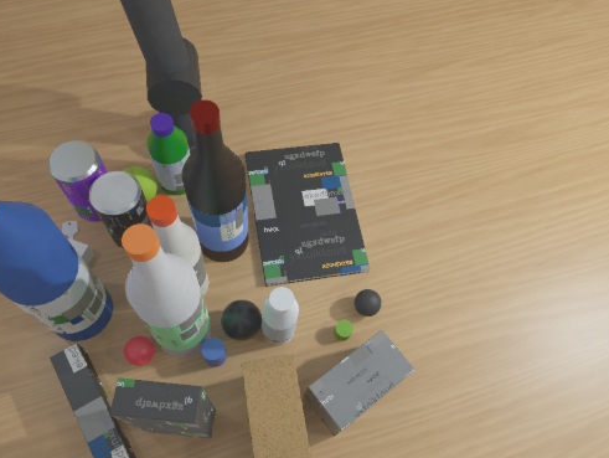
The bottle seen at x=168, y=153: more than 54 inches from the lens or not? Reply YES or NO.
NO
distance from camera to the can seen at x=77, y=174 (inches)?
~27.4 inches
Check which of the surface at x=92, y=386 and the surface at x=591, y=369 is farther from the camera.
The surface at x=591, y=369
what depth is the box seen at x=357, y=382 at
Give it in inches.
~25.5 inches
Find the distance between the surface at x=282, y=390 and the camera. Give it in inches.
~24.5 inches
